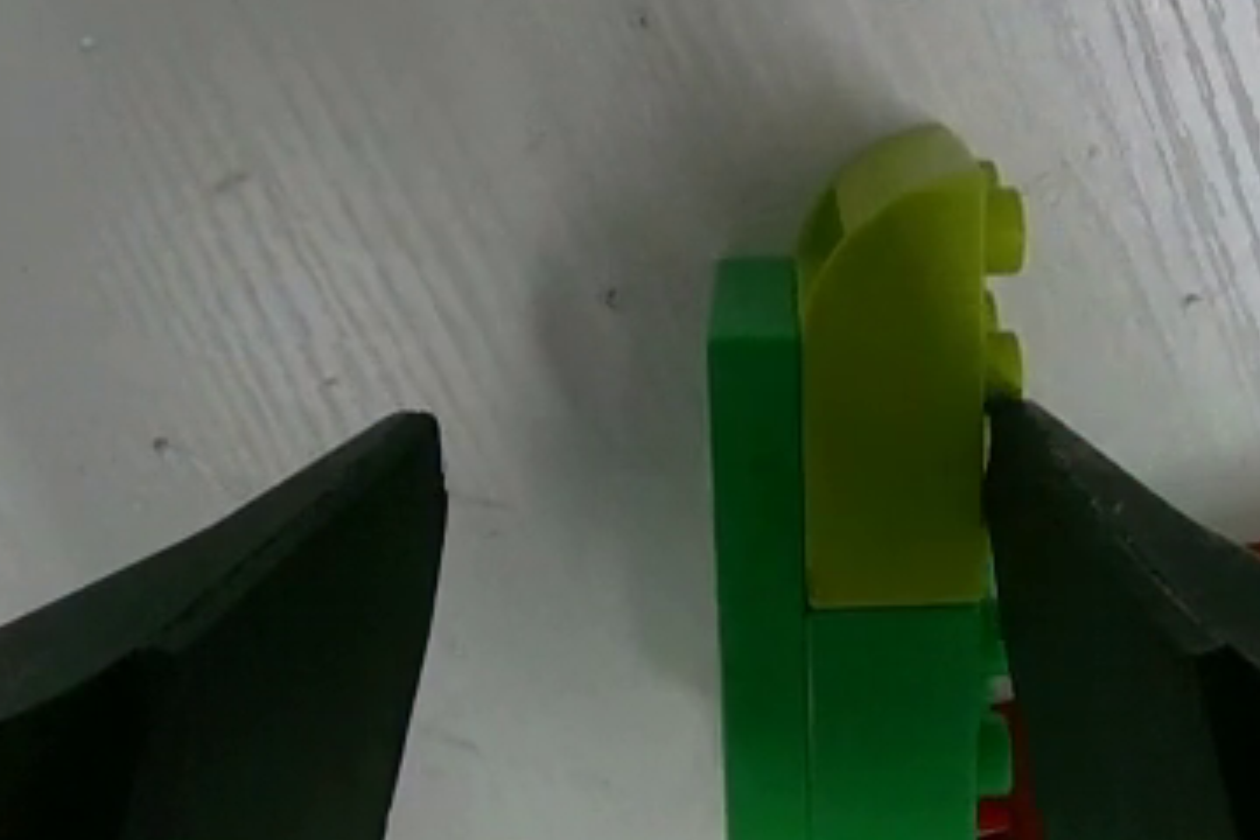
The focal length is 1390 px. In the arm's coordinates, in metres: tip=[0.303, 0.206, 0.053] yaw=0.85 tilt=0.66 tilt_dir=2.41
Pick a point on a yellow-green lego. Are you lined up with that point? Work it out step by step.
Yellow-green lego: pixel (908, 239)
Where the gripper would land, going straight down: (714, 437)
Gap right in the picture ≈ 0.021 m
Gap up in the picture ≈ 0.022 m
Picture right, in the arm's axes = (cos(yaw), sin(yaw)) = (cos(0.85), sin(0.85)) = (0.660, 0.751)
Picture up, in the arm's axes = (-sin(yaw), cos(yaw)) = (-0.751, 0.660)
Move = gap right · picture right + gap up · picture up = 0.021 · (0.660, 0.751) + 0.022 · (-0.751, 0.660) = (-0.003, 0.030) m
New position = tip + move = (0.303, 0.206) + (-0.003, 0.030) = (0.300, 0.236) m
Distance to move = √((-0.003)² + 0.030²) = 0.030 m
Lined up (within 0.02 m)? 0.030 ≥ 0.02, so no
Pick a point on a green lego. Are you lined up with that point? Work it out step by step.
Green lego: pixel (750, 302)
Where the gripper would land, going straight down: (714, 437)
Gap right in the picture ≈ 0.004 m
Gap up in the picture ≈ 0.013 m
Picture right, in the arm's axes = (cos(yaw), sin(yaw)) = (cos(0.85), sin(0.85)) = (0.660, 0.751)
Picture up, in the arm's axes = (-sin(yaw), cos(yaw)) = (-0.751, 0.660)
Move = gap right · picture right + gap up · picture up = 0.004 · (0.660, 0.751) + 0.013 · (-0.751, 0.660) = (-0.007, 0.012) m
New position = tip + move = (0.303, 0.206) + (-0.007, 0.012) = (0.296, 0.218) m
Distance to move = √((-0.007)² + 0.012²) = 0.014 m
Lined up (within 0.02 m)? 0.014 < 0.02, so yes
